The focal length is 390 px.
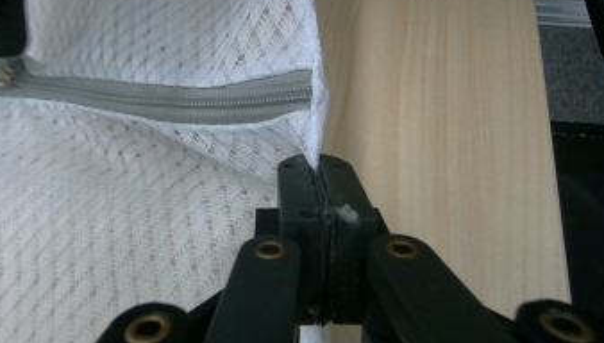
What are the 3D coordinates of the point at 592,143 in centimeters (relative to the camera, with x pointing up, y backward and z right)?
(1.5, -20.9, 15.1)

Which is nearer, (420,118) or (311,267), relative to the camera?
(311,267)

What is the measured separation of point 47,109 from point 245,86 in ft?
0.28

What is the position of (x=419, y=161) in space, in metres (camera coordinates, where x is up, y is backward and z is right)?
(0.004, -0.140, 0.041)

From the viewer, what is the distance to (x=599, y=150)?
0.21 m

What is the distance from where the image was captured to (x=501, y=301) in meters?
0.12

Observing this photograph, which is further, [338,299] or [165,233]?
[165,233]

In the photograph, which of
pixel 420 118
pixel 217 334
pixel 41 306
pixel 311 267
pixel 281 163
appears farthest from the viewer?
pixel 420 118

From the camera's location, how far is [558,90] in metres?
0.85

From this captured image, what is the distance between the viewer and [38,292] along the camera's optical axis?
12.4 centimetres

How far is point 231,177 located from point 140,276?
0.04 m

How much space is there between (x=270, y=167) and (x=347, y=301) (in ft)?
0.19

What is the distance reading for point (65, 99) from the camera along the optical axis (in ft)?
0.52

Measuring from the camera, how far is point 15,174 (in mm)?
145

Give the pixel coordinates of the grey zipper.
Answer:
(170, 99)

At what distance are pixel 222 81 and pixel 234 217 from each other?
65 mm

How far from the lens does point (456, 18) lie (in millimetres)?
170

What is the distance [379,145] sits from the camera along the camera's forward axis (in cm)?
14.4
